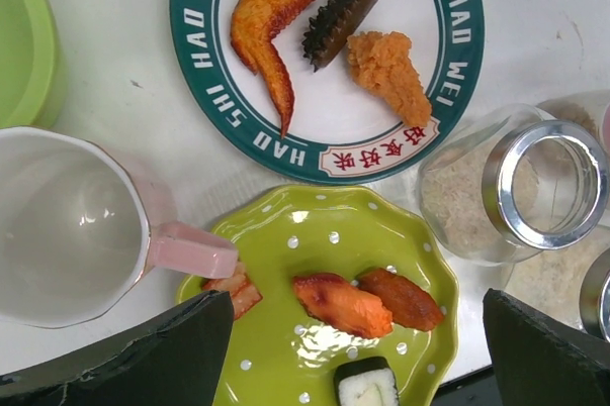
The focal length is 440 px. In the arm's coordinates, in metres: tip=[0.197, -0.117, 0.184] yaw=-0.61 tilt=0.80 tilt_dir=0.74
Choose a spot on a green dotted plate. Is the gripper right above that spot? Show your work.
Green dotted plate: at (314, 229)
Where the gripper would land: (308, 250)
Offset right in the picture ≈ 0.004 m
Offset up in the picture ≈ 0.015 m
Picture right, in the arm's axes = (cos(yaw), sin(yaw)) = (cos(-0.61), sin(-0.61)) = (0.820, -0.573)
Picture up, in the arm's axes = (-sin(yaw), cos(yaw)) = (0.573, 0.820)
Move = offset right × picture right + offset up × picture up = 0.004 × (0.820, -0.573) + 0.015 × (0.573, 0.820) = (0.012, 0.010) m
Goal = tip + move = (0.197, -0.117) + (0.012, 0.010) = (0.209, -0.107) m
Distance to move = √(0.012² + 0.010²) = 0.016 m
Lined up (within 0.02 m)? 0.016 < 0.02, so yes
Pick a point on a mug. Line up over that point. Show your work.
Mug: at (55, 226)
Where the gripper would land: (308, 250)
Offset right in the picture ≈ -0.149 m
Offset up in the picture ≈ 0.019 m
Picture right, in the arm's axes = (cos(yaw), sin(yaw)) = (cos(-0.61), sin(-0.61)) = (0.820, -0.573)
Picture up, in the arm's axes = (-sin(yaw), cos(yaw)) = (0.573, 0.820)
Move = offset right × picture right + offset up × picture up = -0.149 × (0.820, -0.573) + 0.019 × (0.573, 0.820) = (-0.111, 0.101) m
Goal = tip + move = (0.197, -0.117) + (-0.111, 0.101) = (0.086, -0.016) m
Distance to move = √((-0.111)² + 0.101²) = 0.150 m
Lined up already (within 0.02 m)? 0.150 ≥ 0.02, so no
